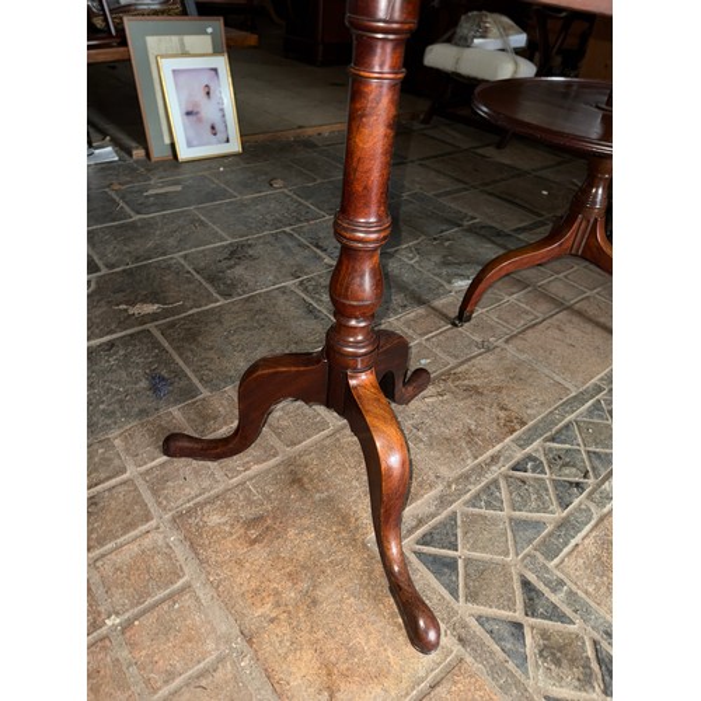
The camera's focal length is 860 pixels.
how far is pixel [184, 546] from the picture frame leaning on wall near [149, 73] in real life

1.63 metres.

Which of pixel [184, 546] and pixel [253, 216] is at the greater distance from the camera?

Pixel [253, 216].

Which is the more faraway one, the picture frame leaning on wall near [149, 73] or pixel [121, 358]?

The picture frame leaning on wall near [149, 73].

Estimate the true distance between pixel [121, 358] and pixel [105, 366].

0.04 metres.

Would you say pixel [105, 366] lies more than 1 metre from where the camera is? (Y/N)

Y.

